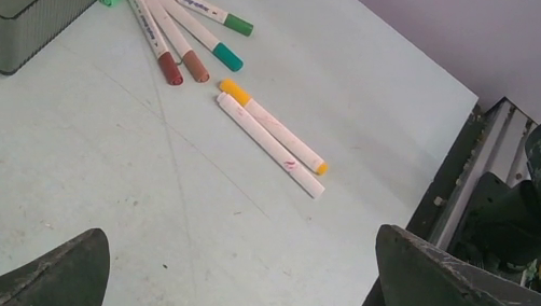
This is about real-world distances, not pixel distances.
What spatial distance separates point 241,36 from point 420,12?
330mm

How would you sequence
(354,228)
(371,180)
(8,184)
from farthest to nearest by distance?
1. (371,180)
2. (354,228)
3. (8,184)

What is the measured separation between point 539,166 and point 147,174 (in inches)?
12.15

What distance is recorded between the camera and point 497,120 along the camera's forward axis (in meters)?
0.639

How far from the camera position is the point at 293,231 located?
1.171 ft

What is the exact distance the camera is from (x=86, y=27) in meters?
0.398

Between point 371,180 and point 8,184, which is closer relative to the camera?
point 8,184

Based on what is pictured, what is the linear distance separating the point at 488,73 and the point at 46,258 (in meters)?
0.700

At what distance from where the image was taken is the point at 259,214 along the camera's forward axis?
0.352 m

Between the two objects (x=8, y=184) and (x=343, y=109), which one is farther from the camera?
(x=343, y=109)

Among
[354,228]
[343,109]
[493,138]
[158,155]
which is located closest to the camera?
[158,155]

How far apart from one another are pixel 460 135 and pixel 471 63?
16.4cm

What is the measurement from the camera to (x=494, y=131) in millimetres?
613

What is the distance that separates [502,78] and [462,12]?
0.361ft

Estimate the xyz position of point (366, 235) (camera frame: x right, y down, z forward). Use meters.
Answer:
(0.081, 0.070, 0.392)

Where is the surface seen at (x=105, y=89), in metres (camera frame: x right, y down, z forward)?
(-0.131, -0.050, 0.362)

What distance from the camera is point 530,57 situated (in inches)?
25.71

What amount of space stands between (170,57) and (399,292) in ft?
1.080

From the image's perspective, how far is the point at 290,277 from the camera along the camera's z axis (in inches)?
12.92

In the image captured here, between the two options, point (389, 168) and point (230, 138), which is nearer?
point (230, 138)

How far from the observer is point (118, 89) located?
36.8cm

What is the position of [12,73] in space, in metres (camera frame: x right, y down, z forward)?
(-0.184, -0.057, 0.323)

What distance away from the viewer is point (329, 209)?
39.0 cm
